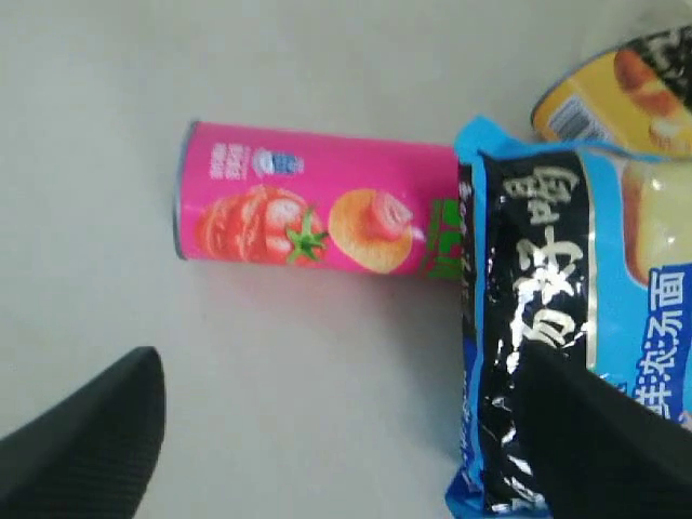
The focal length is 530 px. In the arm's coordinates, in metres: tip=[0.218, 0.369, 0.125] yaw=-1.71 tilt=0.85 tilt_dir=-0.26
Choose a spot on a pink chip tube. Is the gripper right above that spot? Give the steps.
Pink chip tube: at (314, 211)
Going straight down, the gripper lands at: (295, 446)
Offset right in the image: about -0.002 m
Offset up in the image: about 0.086 m
Image right, in the arm's axes = (cos(yaw), sin(yaw)) = (cos(-1.71), sin(-1.71)) = (-0.139, -0.990)
Image up, in the arm's axes = (-sin(yaw), cos(yaw)) = (0.990, -0.139)
Move = offset right * image right + offset up * image up = -0.002 * (-0.139, -0.990) + 0.086 * (0.990, -0.139) = (0.085, -0.010) m
New position = tip + move = (0.218, 0.369) + (0.085, -0.010) = (0.303, 0.359) m
Distance to move = sqrt(0.085^2 + (-0.010)^2) = 0.086 m
Lined up (within 0.02 m)? 0.086 >= 0.02, so no
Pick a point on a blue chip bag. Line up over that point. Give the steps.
Blue chip bag: at (572, 324)
Going straight down, the gripper lands at: (295, 446)
Offset right in the image: about 0.094 m
Offset up in the image: about 0.036 m
Image right, in the arm's axes = (cos(yaw), sin(yaw)) = (cos(-1.71), sin(-1.71)) = (-0.139, -0.990)
Image up, in the arm's axes = (-sin(yaw), cos(yaw)) = (0.990, -0.139)
Move = offset right * image right + offset up * image up = 0.094 * (-0.139, -0.990) + 0.036 * (0.990, -0.139) = (0.023, -0.098) m
New position = tip + move = (0.218, 0.369) + (0.023, -0.098) = (0.241, 0.271) m
Distance to move = sqrt(0.023^2 + (-0.098)^2) = 0.101 m
Lined up before moving (within 0.02 m)? 0.101 >= 0.02, so no
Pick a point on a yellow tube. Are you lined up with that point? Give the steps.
Yellow tube: at (623, 93)
Going straight down, the gripper lands at: (295, 446)
Offset right in the image: about 0.157 m
Offset up in the image: about 0.170 m
Image right, in the arm's axes = (cos(yaw), sin(yaw)) = (cos(-1.71), sin(-1.71)) = (-0.139, -0.990)
Image up, in the arm's axes = (-sin(yaw), cos(yaw)) = (0.990, -0.139)
Move = offset right * image right + offset up * image up = 0.157 * (-0.139, -0.990) + 0.170 * (0.990, -0.139) = (0.146, -0.179) m
New position = tip + move = (0.218, 0.369) + (0.146, -0.179) = (0.364, 0.190) m
Distance to move = sqrt(0.146^2 + (-0.179)^2) = 0.231 m
Lined up (within 0.02 m)? 0.231 >= 0.02, so no
